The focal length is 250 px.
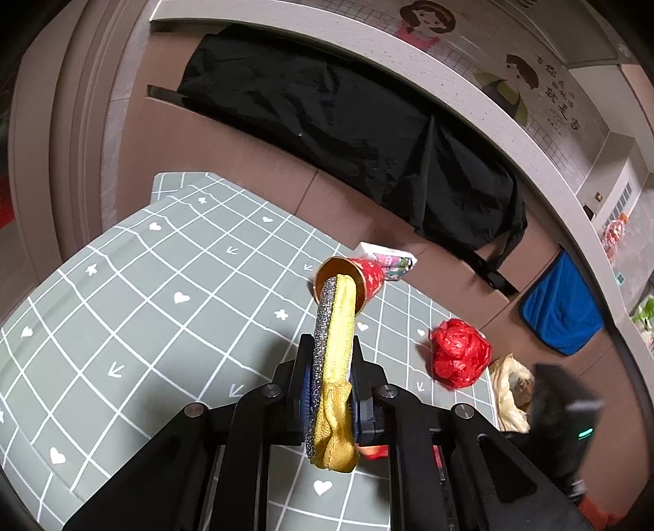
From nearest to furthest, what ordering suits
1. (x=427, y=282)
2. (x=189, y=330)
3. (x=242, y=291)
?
(x=189, y=330) < (x=242, y=291) < (x=427, y=282)

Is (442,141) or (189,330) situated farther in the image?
(442,141)

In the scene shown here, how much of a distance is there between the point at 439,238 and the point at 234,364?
1.138 ft

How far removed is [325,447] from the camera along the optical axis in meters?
0.071

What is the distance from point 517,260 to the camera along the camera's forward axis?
362mm

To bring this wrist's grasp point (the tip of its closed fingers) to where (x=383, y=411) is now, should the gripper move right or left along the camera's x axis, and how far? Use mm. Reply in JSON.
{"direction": "right", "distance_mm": 18}

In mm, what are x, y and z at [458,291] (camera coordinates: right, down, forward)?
(242, 30, 424)

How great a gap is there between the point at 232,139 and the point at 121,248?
268mm

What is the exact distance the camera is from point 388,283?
40.9 cm

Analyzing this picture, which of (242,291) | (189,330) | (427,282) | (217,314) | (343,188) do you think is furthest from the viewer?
(427,282)

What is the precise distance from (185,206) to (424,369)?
395 millimetres

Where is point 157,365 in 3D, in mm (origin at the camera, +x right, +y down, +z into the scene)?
(-135, 72, 157)

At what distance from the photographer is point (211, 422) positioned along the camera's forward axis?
0.207 feet

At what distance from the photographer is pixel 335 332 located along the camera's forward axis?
9.7cm

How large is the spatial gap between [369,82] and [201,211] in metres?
0.297

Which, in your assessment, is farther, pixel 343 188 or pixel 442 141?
pixel 343 188

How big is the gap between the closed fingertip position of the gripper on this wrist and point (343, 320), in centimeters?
3.5

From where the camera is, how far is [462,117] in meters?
0.258

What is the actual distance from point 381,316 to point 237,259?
0.204 m

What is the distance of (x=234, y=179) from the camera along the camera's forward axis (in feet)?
1.326

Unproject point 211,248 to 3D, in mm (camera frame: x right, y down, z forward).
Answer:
(-139, -32, 276)

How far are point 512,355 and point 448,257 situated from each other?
1.133 ft

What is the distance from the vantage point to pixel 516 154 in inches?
10.07

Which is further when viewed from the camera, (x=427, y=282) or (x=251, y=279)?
(x=427, y=282)

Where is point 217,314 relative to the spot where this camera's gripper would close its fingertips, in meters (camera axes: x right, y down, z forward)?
(-0.105, 0.002, 0.090)

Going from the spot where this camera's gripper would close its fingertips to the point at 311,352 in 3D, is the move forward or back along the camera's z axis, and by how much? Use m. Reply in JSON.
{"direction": "back", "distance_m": 0.029}

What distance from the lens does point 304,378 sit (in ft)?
0.275
